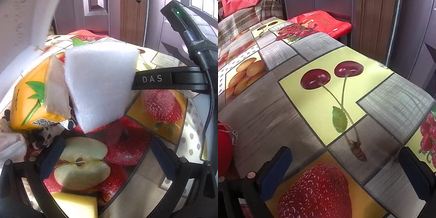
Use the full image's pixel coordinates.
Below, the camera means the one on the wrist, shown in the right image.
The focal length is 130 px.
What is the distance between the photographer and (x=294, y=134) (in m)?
0.124

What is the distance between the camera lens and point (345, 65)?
17.2 centimetres

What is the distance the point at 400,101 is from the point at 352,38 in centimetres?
50.1

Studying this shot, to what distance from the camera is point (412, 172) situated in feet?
0.231

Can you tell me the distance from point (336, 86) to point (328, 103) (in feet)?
0.085

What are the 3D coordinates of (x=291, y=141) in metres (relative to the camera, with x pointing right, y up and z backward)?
(-0.035, -0.032, -0.120)

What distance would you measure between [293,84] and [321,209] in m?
0.147

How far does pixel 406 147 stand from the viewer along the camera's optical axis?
0.091 m

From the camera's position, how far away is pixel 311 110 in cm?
13.7

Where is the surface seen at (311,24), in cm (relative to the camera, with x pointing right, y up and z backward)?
(-9.3, 42.5, -54.3)

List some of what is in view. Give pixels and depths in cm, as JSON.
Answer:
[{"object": "table", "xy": [268, 115], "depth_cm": 14.3}]

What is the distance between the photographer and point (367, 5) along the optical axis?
235 millimetres

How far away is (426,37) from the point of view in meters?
0.241

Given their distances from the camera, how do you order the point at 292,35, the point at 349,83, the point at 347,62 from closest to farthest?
1. the point at 349,83
2. the point at 347,62
3. the point at 292,35

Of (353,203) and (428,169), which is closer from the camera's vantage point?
(428,169)

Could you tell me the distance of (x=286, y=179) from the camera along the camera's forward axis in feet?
0.327

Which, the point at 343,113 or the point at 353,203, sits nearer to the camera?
the point at 353,203

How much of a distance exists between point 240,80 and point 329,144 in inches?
8.19
